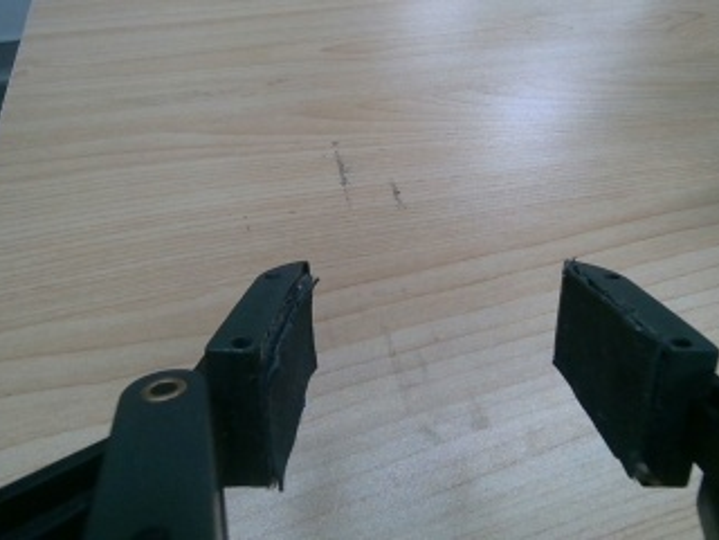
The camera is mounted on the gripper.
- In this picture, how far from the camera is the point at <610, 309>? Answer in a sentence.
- I'd estimate 0.082 m.
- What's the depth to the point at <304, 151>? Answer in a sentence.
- The point at <304, 151> sits about 0.227 m away.
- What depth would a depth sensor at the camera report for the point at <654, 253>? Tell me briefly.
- Looks like 0.193 m.
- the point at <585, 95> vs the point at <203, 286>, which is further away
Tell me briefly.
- the point at <585, 95>
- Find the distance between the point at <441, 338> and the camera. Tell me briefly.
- Around 0.171 m.
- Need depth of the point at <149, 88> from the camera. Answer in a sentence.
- Its depth is about 0.254 m.
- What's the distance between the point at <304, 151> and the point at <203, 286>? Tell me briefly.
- ~0.081 m
